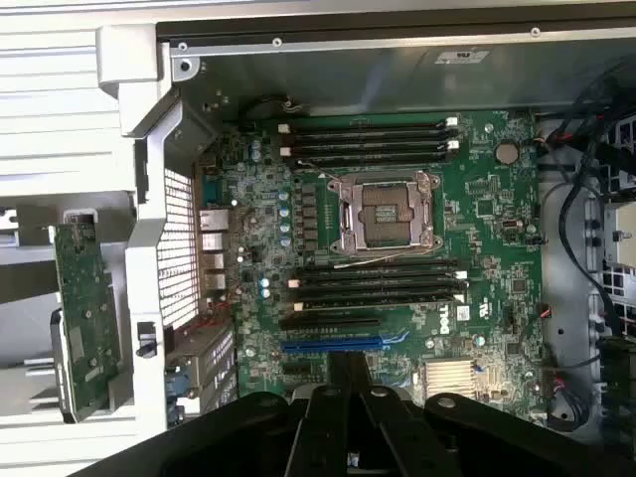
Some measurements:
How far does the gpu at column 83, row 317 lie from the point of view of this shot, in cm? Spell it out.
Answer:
Thirty-two centimetres.
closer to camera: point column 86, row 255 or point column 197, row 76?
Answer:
Point column 197, row 76.
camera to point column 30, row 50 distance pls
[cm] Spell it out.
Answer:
Thirty-seven centimetres.
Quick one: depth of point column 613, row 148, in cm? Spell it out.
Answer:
Thirty-three centimetres.
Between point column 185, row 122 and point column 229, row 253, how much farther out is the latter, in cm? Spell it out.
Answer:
Twelve centimetres.
